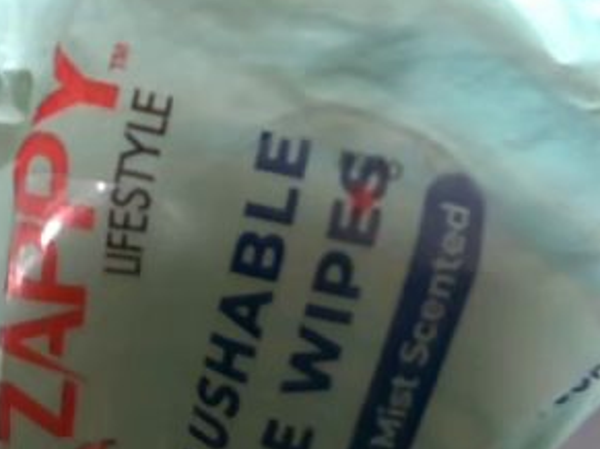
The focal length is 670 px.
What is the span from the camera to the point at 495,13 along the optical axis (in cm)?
9.0

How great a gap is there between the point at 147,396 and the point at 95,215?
0.018 meters

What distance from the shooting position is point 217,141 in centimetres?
6.5

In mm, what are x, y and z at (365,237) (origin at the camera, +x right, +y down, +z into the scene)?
(6, 1, 67)

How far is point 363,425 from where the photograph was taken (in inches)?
2.66

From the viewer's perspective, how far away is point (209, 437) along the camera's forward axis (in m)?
0.064

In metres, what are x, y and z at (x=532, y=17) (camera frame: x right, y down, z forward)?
(0.028, -0.026, 0.091)

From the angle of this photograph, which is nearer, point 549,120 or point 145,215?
point 145,215

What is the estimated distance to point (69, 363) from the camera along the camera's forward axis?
61mm

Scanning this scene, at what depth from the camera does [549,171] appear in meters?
0.090

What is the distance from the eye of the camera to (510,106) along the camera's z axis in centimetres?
8.9

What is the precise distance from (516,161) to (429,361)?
0.030 meters

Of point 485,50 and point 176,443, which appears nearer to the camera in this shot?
point 176,443

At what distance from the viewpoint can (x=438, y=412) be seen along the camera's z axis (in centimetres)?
7.2

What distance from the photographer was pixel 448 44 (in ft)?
0.288

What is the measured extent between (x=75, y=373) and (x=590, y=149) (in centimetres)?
7.0

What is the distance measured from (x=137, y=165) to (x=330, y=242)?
0.020 meters

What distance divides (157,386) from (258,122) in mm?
28

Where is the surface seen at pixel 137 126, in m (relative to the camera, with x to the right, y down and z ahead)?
(-0.016, -0.010, 0.065)

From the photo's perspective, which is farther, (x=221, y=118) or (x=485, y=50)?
(x=485, y=50)
